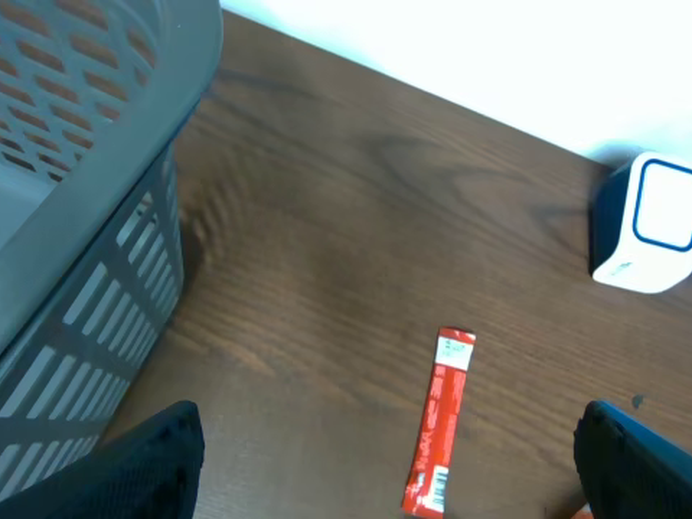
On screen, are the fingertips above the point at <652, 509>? yes
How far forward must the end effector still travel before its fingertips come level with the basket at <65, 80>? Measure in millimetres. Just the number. 194
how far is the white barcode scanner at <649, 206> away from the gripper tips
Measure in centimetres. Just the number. 44.9
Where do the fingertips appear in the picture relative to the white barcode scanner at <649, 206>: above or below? below
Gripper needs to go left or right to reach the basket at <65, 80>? left
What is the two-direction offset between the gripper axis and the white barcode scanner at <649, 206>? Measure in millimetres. right 254, down 81
